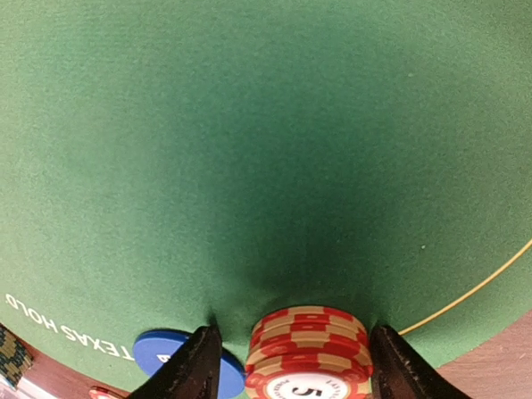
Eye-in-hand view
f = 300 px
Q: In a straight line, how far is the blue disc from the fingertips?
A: It's 5.3 cm.
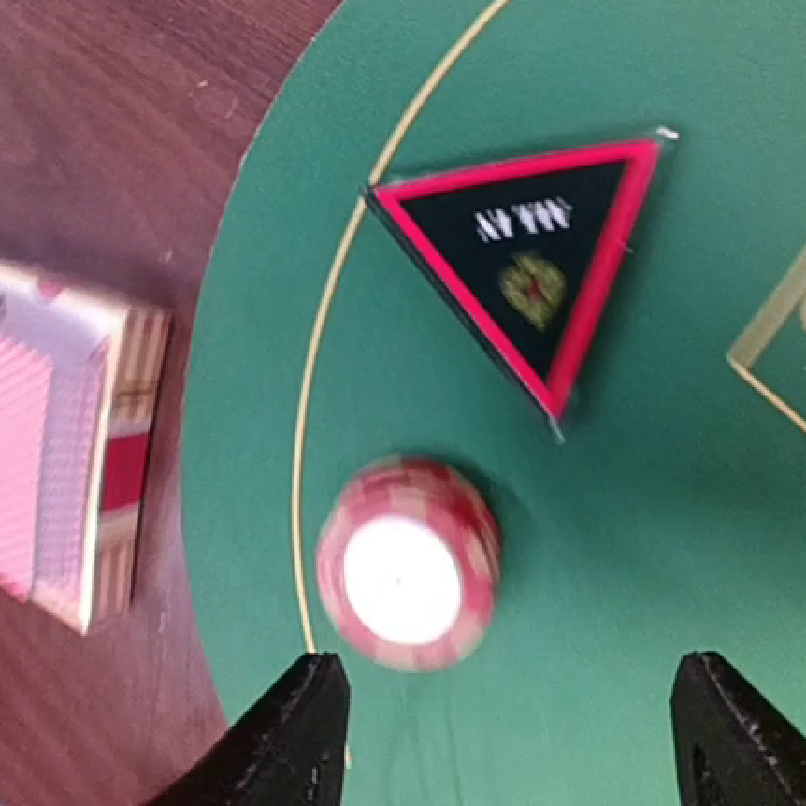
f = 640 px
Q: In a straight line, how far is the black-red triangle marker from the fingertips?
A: It's 8.6 cm.
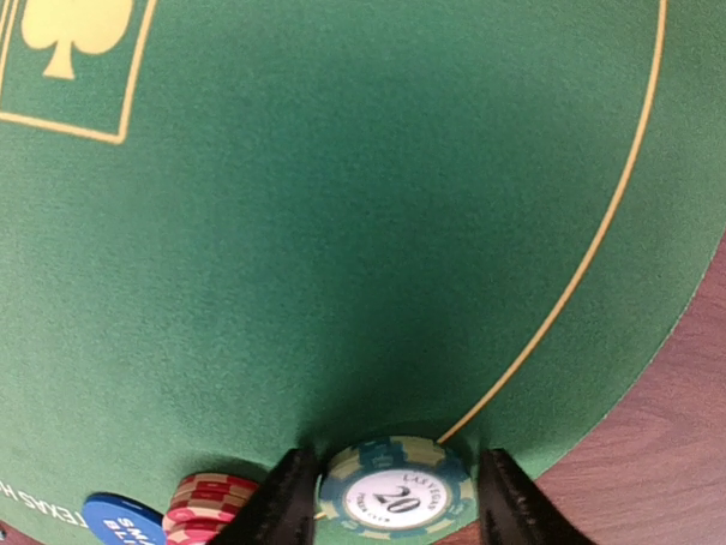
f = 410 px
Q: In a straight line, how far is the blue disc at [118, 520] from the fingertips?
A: It's 10.6 cm.
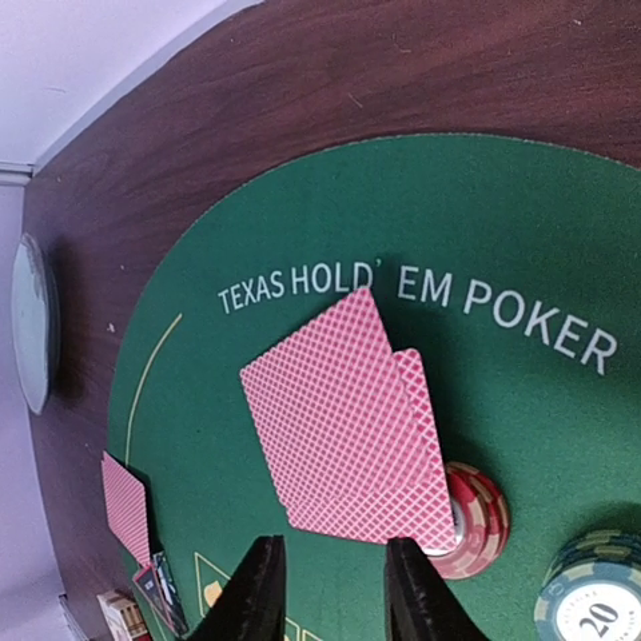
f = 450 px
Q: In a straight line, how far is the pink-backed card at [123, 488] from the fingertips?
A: It's 26.8 cm.
